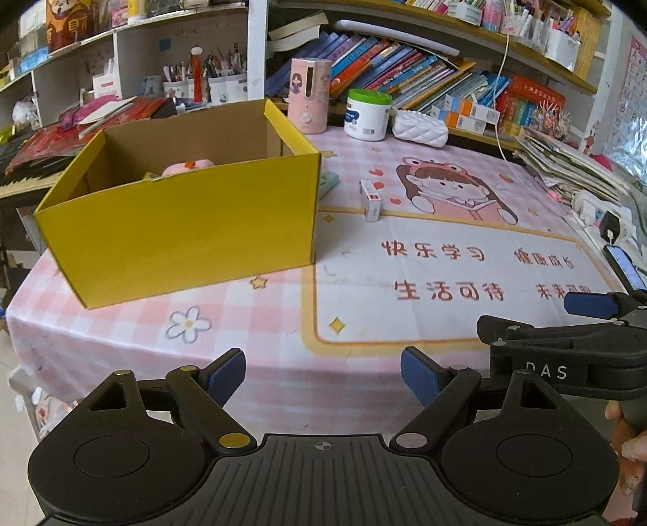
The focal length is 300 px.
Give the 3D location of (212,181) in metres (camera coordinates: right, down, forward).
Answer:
(-0.081, -0.070, 0.199)

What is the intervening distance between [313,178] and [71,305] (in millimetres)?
275

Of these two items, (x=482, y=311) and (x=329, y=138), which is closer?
(x=482, y=311)

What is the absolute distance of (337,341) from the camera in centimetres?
24.3

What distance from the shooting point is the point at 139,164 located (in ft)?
1.109

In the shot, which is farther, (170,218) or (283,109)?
(283,109)

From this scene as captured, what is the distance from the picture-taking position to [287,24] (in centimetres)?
52.3

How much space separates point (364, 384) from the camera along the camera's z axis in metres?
0.236

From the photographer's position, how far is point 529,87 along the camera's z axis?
0.590 meters

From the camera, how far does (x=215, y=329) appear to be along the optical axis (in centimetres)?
23.8

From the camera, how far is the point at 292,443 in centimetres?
5.9

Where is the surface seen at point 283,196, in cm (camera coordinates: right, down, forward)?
(-3.2, -6.6, 23.2)

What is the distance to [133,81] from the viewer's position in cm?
60.3

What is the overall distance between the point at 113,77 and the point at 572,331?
1.043 m

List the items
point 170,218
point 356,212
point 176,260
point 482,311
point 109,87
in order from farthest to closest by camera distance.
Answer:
point 109,87 > point 356,212 > point 482,311 > point 176,260 > point 170,218

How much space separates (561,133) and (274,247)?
0.930m

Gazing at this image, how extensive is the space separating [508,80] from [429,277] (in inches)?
28.53

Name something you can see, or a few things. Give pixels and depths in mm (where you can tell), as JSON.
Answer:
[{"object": "pink toy", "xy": [188, 166]}, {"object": "open yellow cardboard box", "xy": [182, 227], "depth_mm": 216}]
